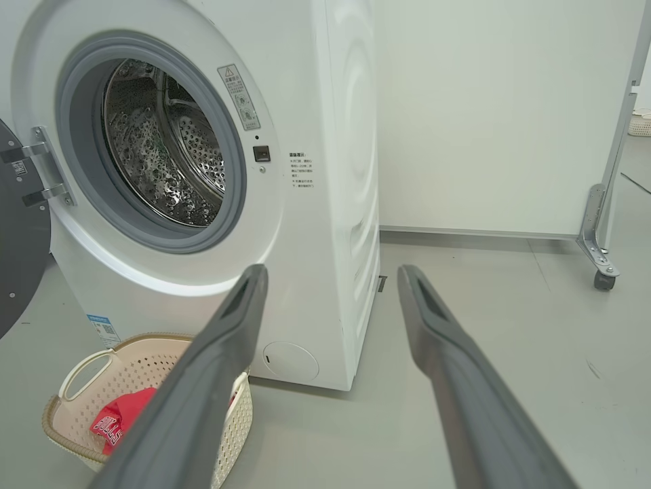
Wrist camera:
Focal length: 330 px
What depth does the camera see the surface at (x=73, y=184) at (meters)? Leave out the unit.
0.568
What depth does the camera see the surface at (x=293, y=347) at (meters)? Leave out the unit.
0.583
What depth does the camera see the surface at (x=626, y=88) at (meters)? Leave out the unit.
0.790
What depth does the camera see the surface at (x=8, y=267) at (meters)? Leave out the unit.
0.486
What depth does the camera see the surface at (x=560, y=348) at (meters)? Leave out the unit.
0.692
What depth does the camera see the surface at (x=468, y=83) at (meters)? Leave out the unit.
0.876
